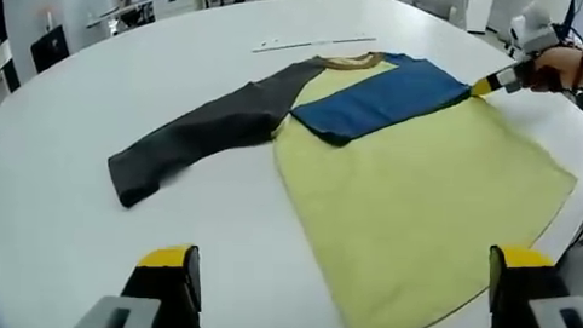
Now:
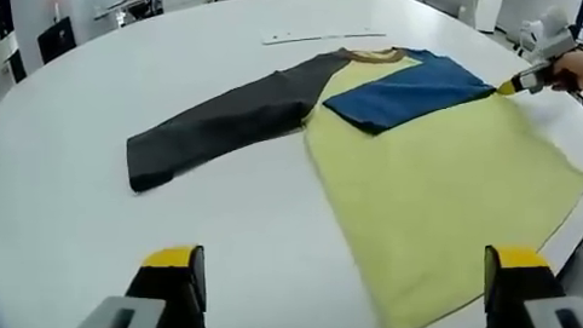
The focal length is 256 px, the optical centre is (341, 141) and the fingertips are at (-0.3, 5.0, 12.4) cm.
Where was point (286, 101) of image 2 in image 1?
[256, 111]
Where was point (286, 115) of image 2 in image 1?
[253, 126]
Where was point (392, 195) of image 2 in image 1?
[362, 205]
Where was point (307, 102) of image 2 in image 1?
[276, 114]
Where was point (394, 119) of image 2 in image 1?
[362, 128]
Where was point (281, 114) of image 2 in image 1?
[248, 124]
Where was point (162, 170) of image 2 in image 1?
[145, 184]
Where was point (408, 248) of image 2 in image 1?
[379, 258]
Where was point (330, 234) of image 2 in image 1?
[299, 246]
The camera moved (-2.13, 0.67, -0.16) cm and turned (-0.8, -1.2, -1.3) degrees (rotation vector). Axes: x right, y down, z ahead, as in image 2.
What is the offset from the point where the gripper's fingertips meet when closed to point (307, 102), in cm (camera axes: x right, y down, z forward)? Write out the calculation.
Match in image 1: (276, 114)
Lens distortion: too large to triangulate
Depth by eye ≈ 31.8 cm
Right of the camera = (x - centre x) × depth / focal length = (307 - 341) × 31.8 / 256 = -4.2 cm
Down from the camera = (y - centre y) × depth / focal length = (102 - 141) × 31.8 / 256 = -4.8 cm
Offset = (right, down, depth) - fingertips = (-4.2, -4.8, 31.8) - (-0.3, 5.0, 12.4) = (-3.9, -9.8, 19.4) cm
Between the fingers? no
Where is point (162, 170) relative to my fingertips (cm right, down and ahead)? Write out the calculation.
Match in image 1: (145, 184)
Lens distortion: too large to triangulate
Depth by eye ≈ 21.9 cm
Right of the camera ≈ -18.8 cm
Down from the camera ≈ 3.1 cm
Offset = (right, down, depth) - fingertips = (-18.8, 3.1, 21.9) - (-0.3, 5.0, 12.4) = (-18.5, -1.9, 9.5) cm
Between the fingers? no
